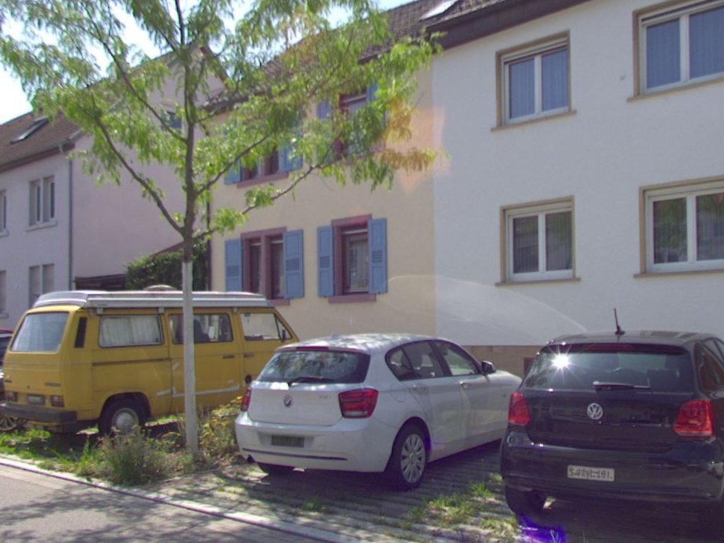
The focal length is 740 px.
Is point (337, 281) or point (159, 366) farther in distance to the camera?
point (337, 281)

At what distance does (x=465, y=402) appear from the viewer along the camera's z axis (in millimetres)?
7726

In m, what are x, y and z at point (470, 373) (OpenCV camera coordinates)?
(1.21, 1.10, 8.09)

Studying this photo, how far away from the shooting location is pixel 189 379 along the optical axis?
1057 cm

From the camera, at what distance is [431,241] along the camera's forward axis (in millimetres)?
14722

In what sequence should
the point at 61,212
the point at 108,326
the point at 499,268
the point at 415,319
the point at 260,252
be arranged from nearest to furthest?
the point at 108,326 < the point at 499,268 < the point at 415,319 < the point at 260,252 < the point at 61,212

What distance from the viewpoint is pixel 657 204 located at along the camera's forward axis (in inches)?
483

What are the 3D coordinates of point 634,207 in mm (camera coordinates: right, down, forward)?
(4432, -1010, 11940)

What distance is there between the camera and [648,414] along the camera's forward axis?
4892mm

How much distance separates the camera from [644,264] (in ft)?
38.6

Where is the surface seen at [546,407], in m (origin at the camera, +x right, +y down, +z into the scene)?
(1.37, 0.98, 5.38)

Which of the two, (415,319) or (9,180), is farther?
(9,180)

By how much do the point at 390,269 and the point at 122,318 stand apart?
6597mm

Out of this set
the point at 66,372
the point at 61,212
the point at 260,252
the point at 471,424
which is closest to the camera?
the point at 471,424

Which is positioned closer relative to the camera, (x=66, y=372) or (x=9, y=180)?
(x=66, y=372)

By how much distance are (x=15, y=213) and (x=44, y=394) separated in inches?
771

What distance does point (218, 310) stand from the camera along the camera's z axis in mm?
11216

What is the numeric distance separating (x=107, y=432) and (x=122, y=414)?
1.00 ft

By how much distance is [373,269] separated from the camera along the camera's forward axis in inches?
616

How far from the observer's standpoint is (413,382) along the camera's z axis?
7.02 m

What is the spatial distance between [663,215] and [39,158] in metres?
20.7

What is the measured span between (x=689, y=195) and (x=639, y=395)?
301 inches

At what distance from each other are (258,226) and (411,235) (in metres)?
4.69
